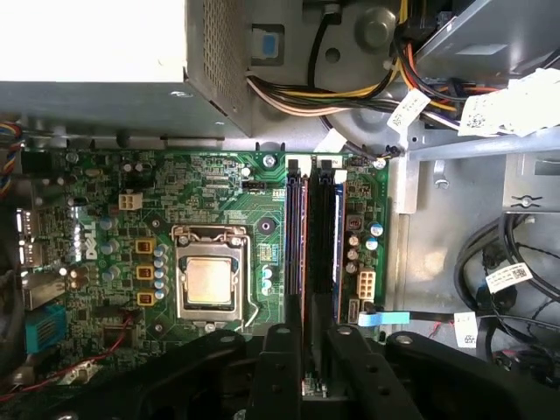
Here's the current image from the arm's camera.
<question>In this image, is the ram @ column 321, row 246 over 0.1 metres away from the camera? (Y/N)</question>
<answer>Y</answer>
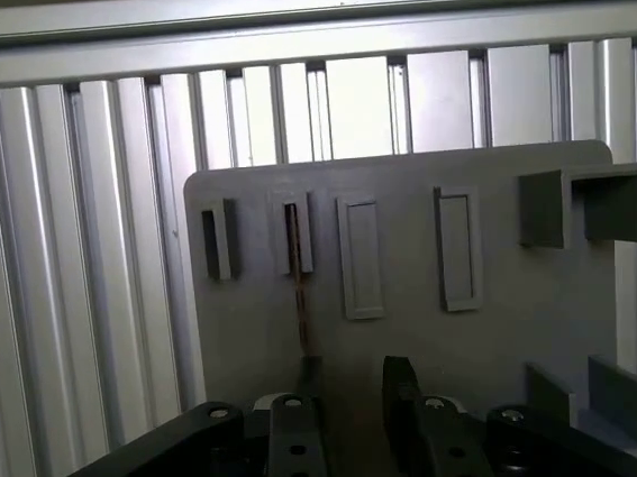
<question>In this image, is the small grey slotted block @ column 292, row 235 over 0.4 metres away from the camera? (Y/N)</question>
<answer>N</answer>
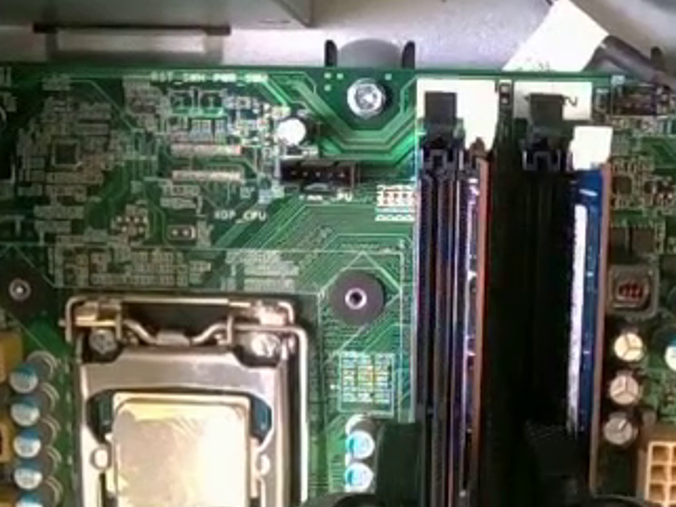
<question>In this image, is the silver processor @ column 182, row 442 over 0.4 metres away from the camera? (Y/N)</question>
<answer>N</answer>
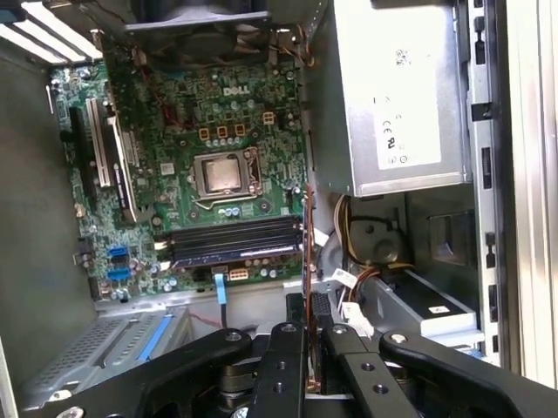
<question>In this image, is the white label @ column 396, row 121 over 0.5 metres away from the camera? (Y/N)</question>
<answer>N</answer>
